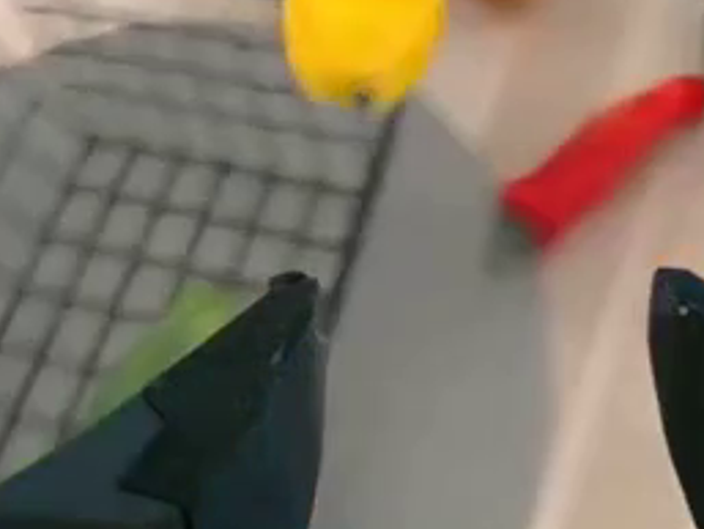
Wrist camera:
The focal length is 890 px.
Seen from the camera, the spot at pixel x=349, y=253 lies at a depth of 42 cm.
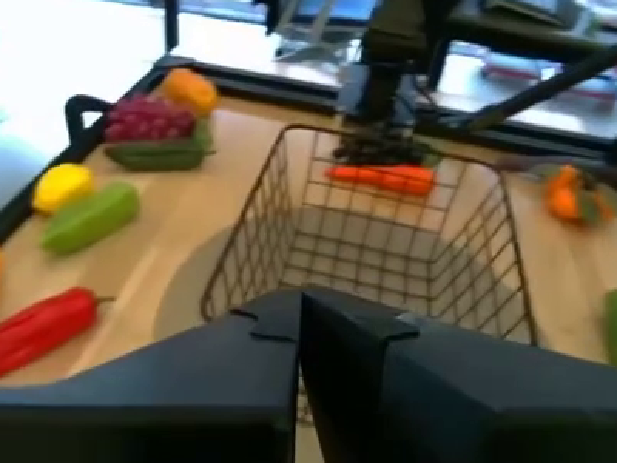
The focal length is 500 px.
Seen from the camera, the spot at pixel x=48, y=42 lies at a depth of 293 cm.
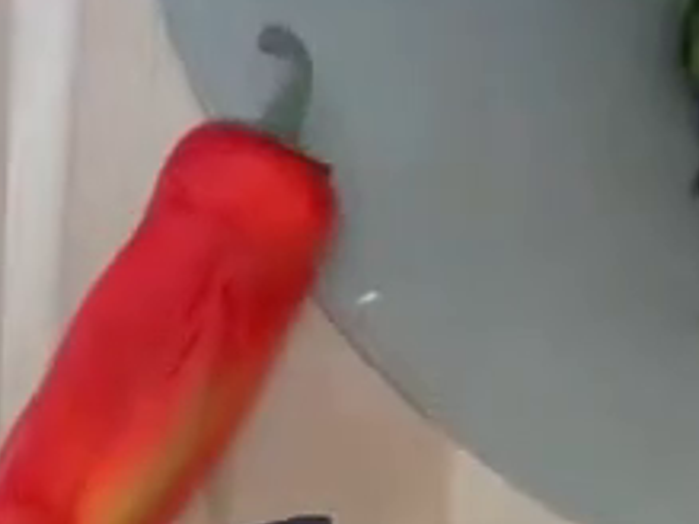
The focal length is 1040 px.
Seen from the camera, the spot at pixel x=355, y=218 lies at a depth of 23 cm.
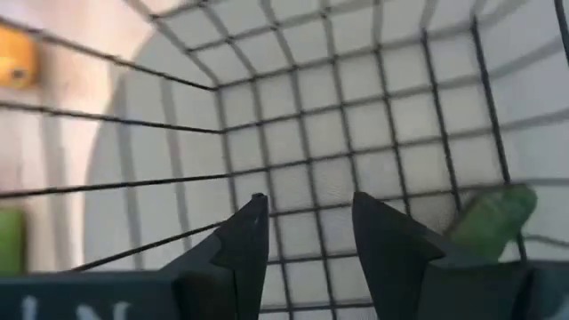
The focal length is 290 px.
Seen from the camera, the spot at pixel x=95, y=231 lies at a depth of 21 cm.
